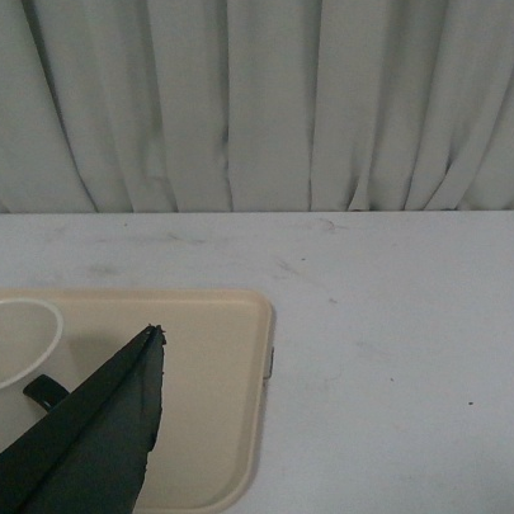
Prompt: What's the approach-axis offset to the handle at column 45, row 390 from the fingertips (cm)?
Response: 12.9 cm

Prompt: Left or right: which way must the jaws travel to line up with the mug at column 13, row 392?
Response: left

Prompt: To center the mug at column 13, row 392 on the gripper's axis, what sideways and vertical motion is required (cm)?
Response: 18.1 cm to the left / 16.7 cm down

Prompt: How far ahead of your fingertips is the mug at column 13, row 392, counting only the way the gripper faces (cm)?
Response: 12.5 cm

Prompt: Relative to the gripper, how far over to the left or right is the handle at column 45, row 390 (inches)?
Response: 6.5 in to the left

